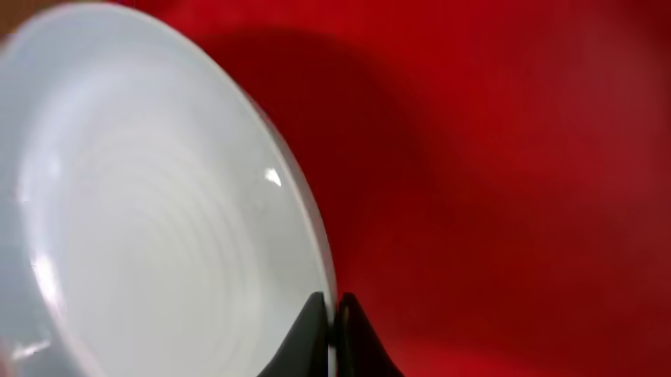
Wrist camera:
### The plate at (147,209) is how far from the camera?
I'd estimate 11.2 cm.

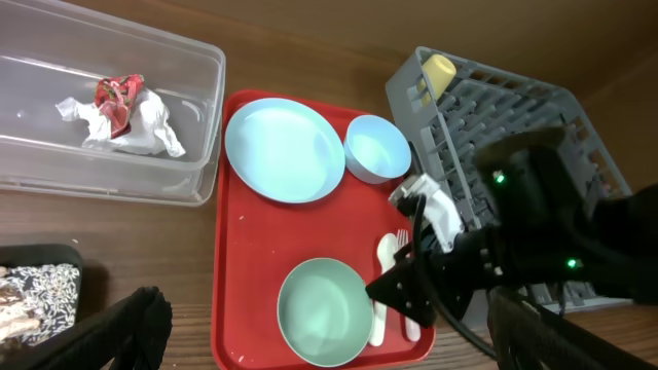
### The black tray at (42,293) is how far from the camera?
I'd estimate 32.2 cm.

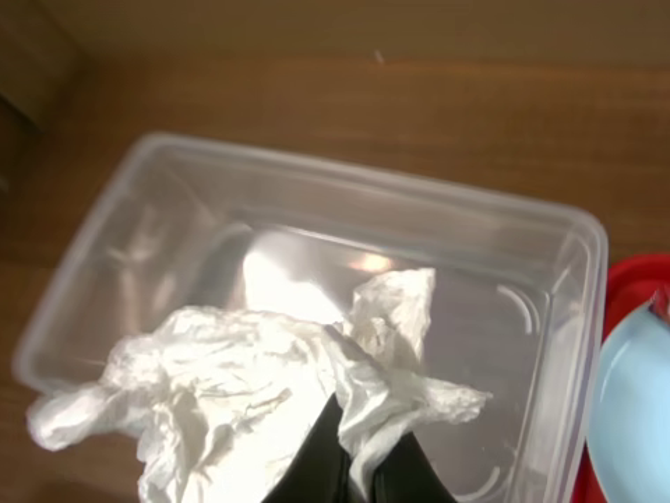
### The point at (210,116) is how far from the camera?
I'd estimate 48.2 cm.

